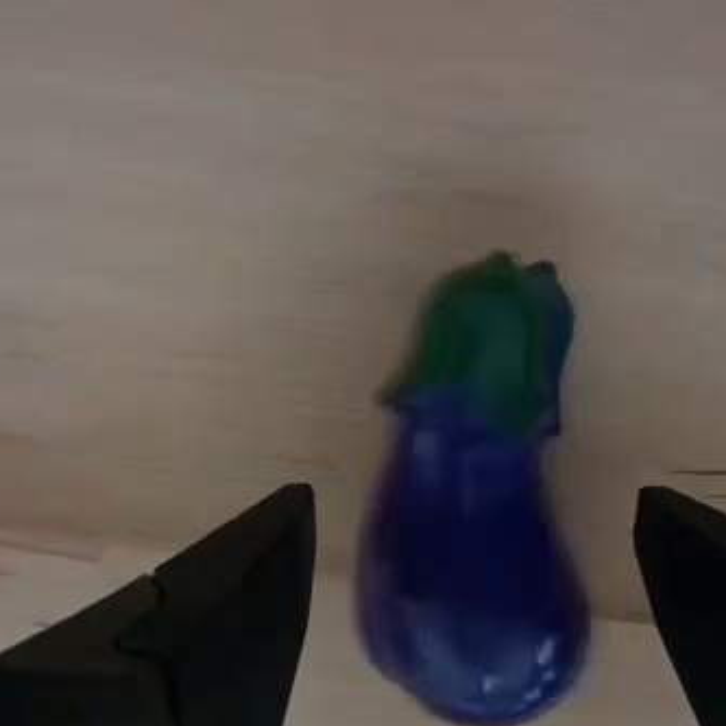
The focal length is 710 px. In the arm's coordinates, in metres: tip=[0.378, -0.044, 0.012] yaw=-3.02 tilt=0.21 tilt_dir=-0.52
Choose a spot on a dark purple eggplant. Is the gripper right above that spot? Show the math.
Dark purple eggplant: at (472, 576)
Where the gripper would land: (486, 523)
Offset right in the image ≈ -0.001 m
Offset up in the image ≈ -0.004 m
Image right, in the arm's axes = (cos(yaw), sin(yaw)) = (cos(-3.02), sin(-3.02)) = (-0.993, -0.121)
Image up, in the arm's axes = (-sin(yaw), cos(yaw)) = (0.121, -0.993)
Move = offset right · image right + offset up · image up = -0.001 · (-0.993, -0.121) + (-0.004) · (0.121, -0.993) = (0.001, 0.004) m
Target = tip + move = (0.378, -0.044) + (0.001, 0.004) = (0.379, -0.040) m
Distance to move = √(0.001² + 0.004²) = 0.004 m
Lined up (within 0.02 m)? 0.004 < 0.02, so yes
